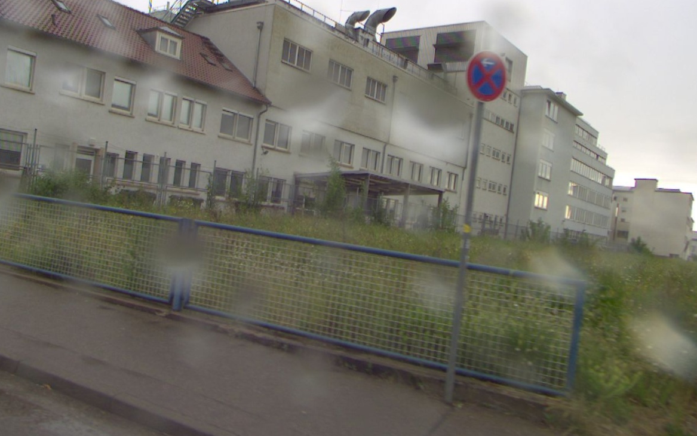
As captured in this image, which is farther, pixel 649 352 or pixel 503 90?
pixel 649 352

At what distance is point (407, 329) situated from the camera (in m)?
6.05

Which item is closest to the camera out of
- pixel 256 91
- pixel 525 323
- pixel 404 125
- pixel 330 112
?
pixel 525 323

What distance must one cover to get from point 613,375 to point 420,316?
179 cm

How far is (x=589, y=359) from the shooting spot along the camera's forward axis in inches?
237

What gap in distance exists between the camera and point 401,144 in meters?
46.9

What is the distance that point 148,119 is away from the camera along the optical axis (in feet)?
89.1

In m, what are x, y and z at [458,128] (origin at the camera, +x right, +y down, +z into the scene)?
(9.79, -7.82, 55.34)

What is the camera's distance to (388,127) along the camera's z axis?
45.1 meters

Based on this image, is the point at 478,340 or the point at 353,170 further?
the point at 353,170

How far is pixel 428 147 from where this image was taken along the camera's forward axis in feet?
166

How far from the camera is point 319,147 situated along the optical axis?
47.4 m

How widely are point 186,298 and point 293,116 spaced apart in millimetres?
29788

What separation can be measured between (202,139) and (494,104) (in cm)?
2661

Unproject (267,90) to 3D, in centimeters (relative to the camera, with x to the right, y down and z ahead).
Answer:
(-470, -709, 3363)

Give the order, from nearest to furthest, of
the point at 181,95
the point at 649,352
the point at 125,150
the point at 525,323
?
the point at 525,323
the point at 649,352
the point at 125,150
the point at 181,95

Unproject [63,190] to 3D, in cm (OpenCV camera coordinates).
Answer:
(-849, -80, 1659)

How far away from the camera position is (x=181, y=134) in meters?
28.7

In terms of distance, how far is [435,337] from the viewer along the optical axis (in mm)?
6013

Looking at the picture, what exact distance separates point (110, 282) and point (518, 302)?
5211 mm

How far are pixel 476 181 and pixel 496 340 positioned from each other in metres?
55.2

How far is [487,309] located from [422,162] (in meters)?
44.6
